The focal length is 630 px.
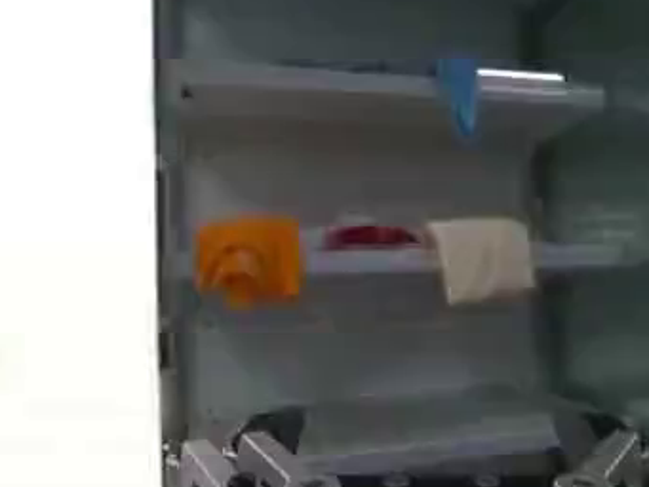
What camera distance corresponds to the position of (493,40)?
1692mm

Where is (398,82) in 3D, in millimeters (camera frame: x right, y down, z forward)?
(153, -326, 1277)

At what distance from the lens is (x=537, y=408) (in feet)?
4.515

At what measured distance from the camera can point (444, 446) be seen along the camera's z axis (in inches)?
45.17

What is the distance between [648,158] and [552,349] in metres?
0.575

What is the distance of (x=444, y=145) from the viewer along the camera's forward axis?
1619 millimetres

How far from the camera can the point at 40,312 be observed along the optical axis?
5.287 ft

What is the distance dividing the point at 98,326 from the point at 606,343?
1248 mm

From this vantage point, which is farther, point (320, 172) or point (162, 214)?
point (320, 172)

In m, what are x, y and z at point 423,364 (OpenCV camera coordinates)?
(0.250, 0.303, 1.549)

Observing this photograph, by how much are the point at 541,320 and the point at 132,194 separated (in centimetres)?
110.3

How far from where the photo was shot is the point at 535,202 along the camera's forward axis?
5.441ft

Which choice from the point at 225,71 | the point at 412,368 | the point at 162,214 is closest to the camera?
the point at 162,214

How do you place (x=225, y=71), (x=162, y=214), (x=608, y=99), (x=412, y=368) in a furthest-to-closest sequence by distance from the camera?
(x=412, y=368) → (x=608, y=99) → (x=225, y=71) → (x=162, y=214)

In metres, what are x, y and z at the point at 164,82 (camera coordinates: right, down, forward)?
(-0.251, -0.255, 1.041)

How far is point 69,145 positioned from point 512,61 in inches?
46.32

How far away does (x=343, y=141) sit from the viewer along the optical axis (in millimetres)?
1576

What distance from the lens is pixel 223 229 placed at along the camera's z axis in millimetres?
1118

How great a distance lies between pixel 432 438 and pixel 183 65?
2.745 feet

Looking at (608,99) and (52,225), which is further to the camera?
(52,225)

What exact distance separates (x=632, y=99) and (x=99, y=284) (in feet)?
4.368

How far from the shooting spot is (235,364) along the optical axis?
1.466 meters
